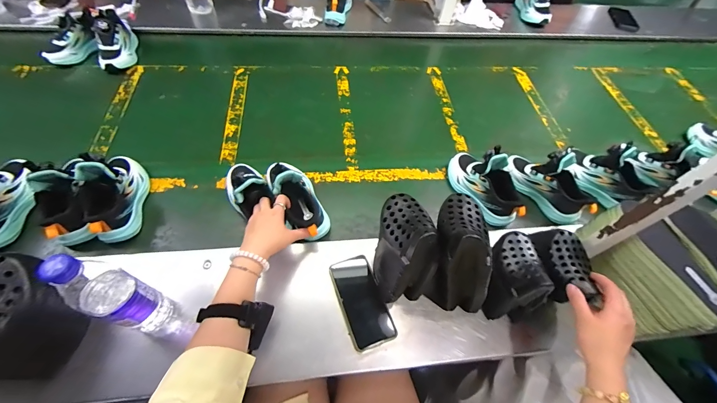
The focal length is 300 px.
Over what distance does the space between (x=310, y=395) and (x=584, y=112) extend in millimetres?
1237

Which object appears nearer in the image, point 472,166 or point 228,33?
point 472,166

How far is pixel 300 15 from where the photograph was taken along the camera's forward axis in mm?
1053

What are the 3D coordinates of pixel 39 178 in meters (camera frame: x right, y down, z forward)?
(-0.565, -0.041, 0.540)

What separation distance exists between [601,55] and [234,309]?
4.845 ft

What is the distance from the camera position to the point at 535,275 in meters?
0.48

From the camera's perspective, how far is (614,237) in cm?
50.2

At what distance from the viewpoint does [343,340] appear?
524mm

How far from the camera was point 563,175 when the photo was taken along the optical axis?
673 mm

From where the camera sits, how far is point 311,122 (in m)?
0.81

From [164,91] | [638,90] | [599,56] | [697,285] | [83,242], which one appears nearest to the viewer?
[697,285]

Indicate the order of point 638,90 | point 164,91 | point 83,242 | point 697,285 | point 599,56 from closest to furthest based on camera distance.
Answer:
point 697,285 < point 83,242 < point 164,91 < point 638,90 < point 599,56

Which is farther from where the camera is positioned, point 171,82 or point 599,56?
point 599,56

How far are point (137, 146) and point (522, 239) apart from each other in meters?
0.86

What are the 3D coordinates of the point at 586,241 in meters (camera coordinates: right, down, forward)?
(0.406, 0.071, 0.543)

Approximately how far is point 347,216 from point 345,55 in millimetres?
731

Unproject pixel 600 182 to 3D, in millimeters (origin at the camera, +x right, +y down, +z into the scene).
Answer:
(573, -44, 721)

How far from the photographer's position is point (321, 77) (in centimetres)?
92.7

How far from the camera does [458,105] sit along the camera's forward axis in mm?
925

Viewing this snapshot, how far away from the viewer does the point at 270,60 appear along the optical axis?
109.0cm

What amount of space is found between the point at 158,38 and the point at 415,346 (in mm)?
1235

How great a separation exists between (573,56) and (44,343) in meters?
1.62

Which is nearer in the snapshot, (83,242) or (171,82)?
(83,242)
